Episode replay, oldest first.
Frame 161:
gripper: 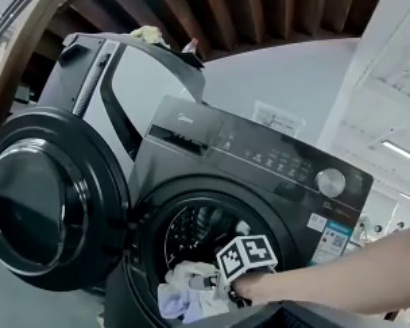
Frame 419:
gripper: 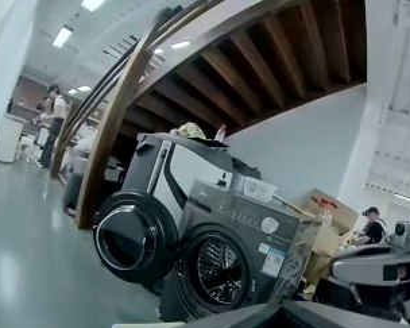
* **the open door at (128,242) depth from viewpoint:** 0.98m
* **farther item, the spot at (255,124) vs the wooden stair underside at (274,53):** the spot at (255,124)
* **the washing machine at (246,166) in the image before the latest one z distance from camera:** 0.46m
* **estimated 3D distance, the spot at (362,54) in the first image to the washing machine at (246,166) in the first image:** 2.18m
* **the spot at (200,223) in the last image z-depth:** 0.97m
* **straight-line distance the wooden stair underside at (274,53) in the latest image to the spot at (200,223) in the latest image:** 1.61m
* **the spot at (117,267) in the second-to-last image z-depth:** 0.59m
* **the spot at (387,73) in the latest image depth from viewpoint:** 1.34m
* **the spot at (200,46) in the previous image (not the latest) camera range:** 1.94m
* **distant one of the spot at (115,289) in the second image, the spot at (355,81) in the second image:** the spot at (355,81) in the second image
